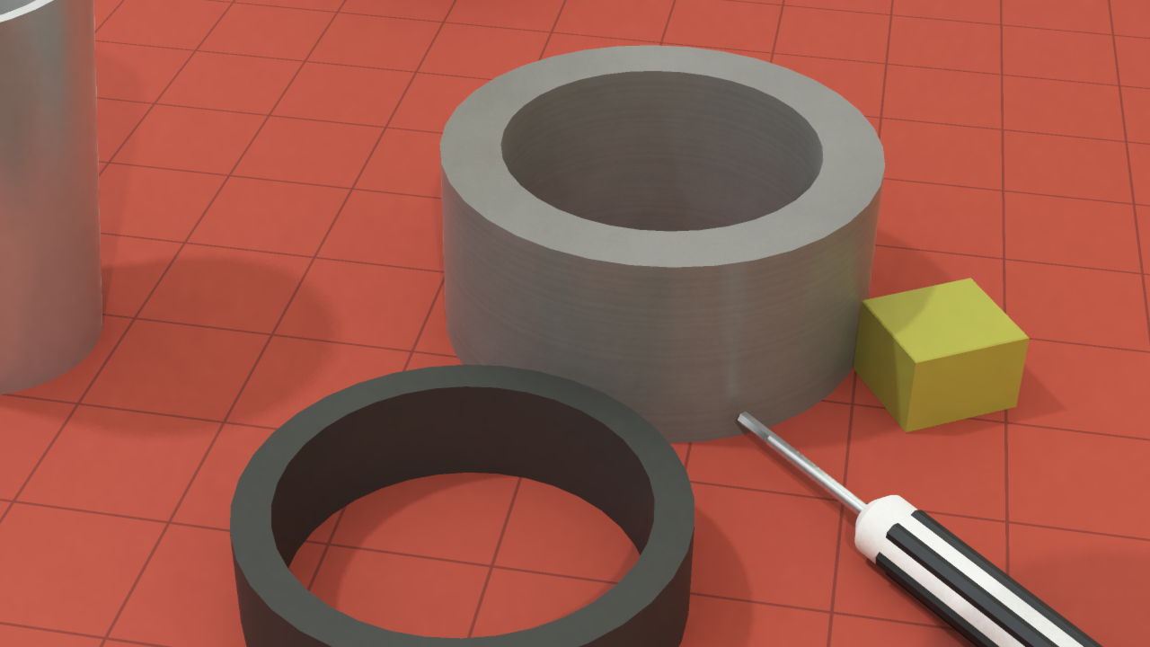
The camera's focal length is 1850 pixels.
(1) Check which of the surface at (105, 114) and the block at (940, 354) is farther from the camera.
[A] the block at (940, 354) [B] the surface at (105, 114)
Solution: B
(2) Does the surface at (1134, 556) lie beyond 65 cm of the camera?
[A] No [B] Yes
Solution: A
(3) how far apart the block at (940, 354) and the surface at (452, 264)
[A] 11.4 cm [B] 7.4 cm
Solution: A
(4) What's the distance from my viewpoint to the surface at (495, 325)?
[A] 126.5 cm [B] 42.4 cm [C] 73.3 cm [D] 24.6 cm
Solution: B
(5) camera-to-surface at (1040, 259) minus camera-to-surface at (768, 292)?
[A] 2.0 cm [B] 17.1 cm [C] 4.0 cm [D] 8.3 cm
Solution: D
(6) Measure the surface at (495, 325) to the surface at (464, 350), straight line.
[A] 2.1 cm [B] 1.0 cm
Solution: A
